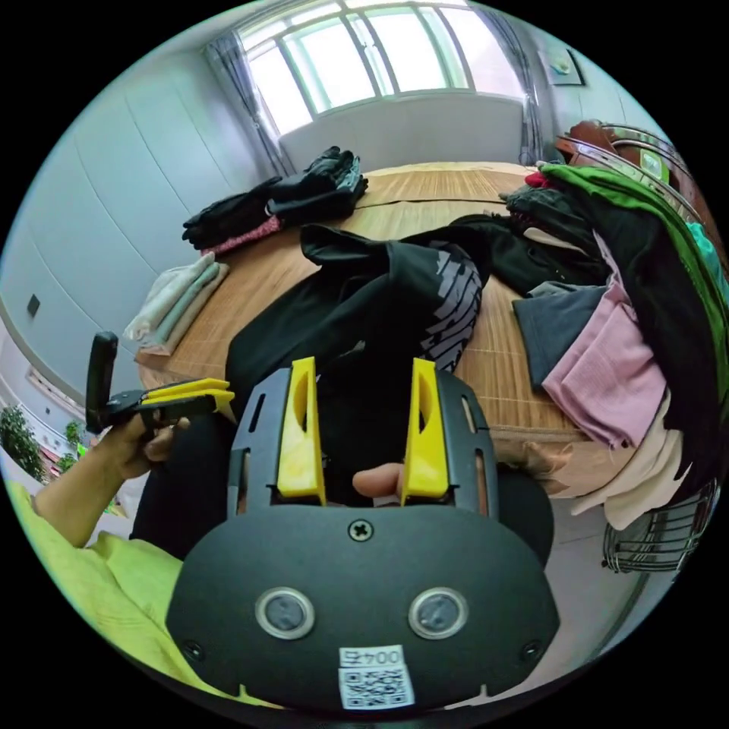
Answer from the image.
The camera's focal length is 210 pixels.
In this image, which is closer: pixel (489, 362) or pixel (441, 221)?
pixel (489, 362)
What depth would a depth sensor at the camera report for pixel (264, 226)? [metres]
about 0.768 meters
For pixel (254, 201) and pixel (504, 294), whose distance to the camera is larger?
pixel (254, 201)
